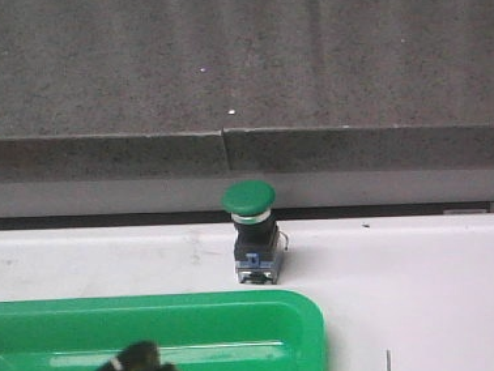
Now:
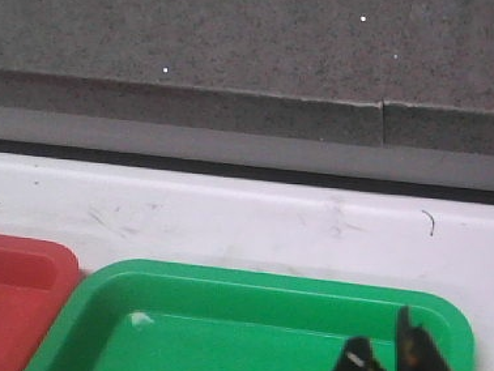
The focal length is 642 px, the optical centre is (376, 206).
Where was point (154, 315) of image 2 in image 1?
[10, 355]
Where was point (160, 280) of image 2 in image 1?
[13, 316]
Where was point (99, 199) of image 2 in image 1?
out of view
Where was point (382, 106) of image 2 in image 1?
[222, 133]
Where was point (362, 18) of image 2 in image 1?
[202, 69]
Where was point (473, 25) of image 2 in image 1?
[302, 67]
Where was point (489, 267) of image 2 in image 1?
[339, 267]
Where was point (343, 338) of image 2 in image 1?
[204, 346]
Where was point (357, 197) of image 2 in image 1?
[214, 228]
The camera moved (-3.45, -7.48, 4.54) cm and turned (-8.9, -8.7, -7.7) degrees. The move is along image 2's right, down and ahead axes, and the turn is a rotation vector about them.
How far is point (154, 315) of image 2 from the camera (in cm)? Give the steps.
In image 1: (10, 355)
Lens distortion: small
Corrected for the turn = (10, 355) rotated by (8.9, 8.7, 7.7) degrees = (126, 207)
Parallax in y = 207 − 315 = -108 px
Pixels from centre = 207 − 206 = 1 px
Depth = (focal length × move down − pixels from centre × move ahead) ÷ parallax = (642 × (-7.48) − 1 × 4.54) ÷ (-108) = (-4802.16 − 4.54) ÷ (-108) = -4806.7 ÷ (-108) = 44.5 cm
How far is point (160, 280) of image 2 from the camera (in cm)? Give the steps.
In image 1: (13, 316)
Lens distortion: small
Corrected for the turn = (13, 316) rotated by (8.9, 8.7, 7.7) degrees = (131, 172)
Parallax in y = 172 − 280 = -108 px
Pixels from centre = 172 − 206 = -34 px
Depth = (focal length × move down − pixels from centre × move ahead) ÷ parallax = (642 × (-7.48) − (-34) × 4.54) ÷ (-108) = (-4802.16 − (-154.36)) ÷ (-108) = -4647.8 ÷ (-108) = 43.0 cm
